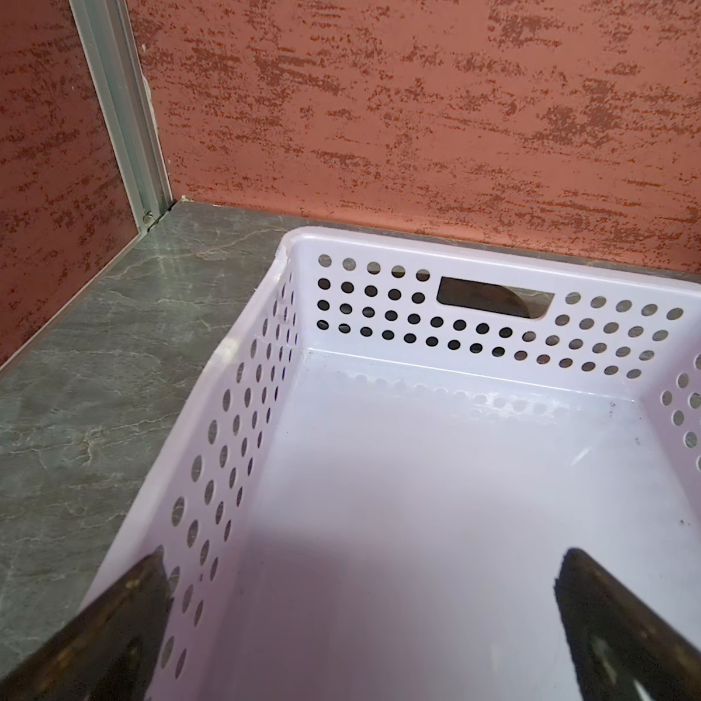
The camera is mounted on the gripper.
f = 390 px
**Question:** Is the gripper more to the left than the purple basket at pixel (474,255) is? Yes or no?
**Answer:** yes

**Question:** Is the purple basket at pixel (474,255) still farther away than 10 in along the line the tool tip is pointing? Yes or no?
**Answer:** no

